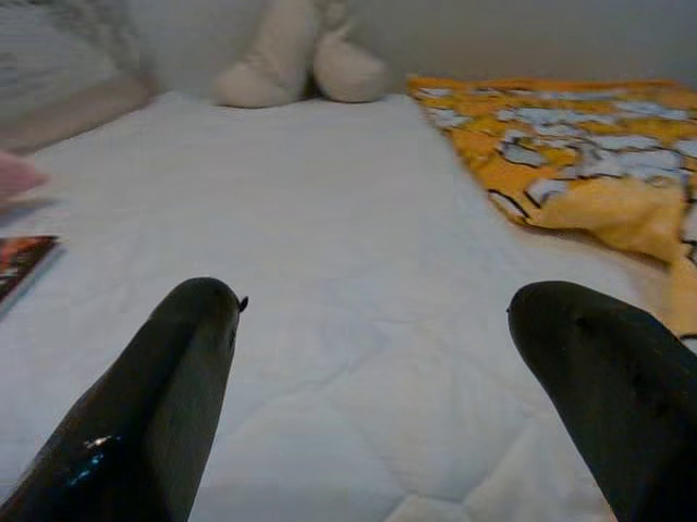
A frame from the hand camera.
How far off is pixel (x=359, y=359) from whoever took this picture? 0.351 metres.
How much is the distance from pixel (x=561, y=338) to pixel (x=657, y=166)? 0.751 metres.
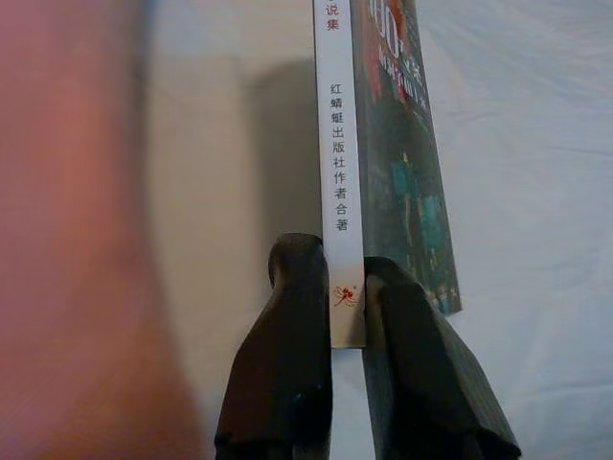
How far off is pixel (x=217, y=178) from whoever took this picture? 0.217 metres.
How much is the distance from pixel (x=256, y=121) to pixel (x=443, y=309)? 0.154 metres.
